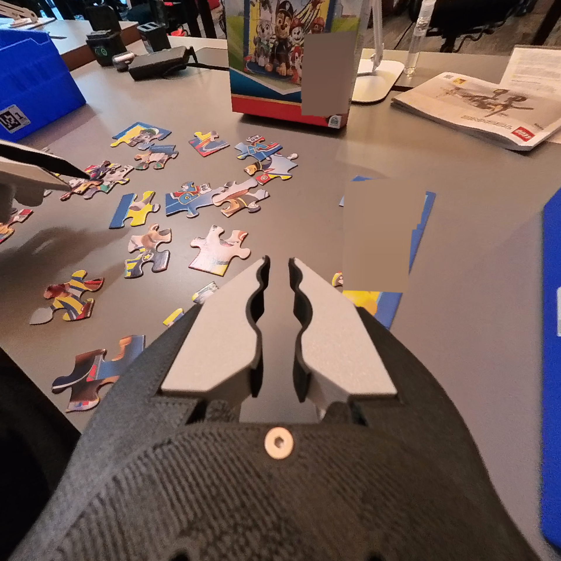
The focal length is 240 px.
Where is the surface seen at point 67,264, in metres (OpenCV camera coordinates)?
(-0.232, -0.017, 0.256)

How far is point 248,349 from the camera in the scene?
0.075 meters

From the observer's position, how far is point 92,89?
0.528 metres

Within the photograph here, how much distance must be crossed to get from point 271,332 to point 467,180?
27.5 centimetres

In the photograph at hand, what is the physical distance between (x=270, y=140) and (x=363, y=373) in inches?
14.39

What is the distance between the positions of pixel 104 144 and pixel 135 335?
0.369 meters

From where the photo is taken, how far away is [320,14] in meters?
0.266

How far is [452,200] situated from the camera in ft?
0.821

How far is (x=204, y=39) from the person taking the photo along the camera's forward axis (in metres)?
0.643

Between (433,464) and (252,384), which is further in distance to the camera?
(252,384)

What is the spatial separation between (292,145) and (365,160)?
0.342 feet

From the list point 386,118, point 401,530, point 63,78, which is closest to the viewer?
point 401,530

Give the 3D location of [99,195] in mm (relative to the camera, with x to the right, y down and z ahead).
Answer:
(-245, -116, 318)

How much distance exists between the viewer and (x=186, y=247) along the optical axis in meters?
0.254

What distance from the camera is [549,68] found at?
1.219 feet

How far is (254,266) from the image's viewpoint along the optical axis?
0.122m

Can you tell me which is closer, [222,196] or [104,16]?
[222,196]
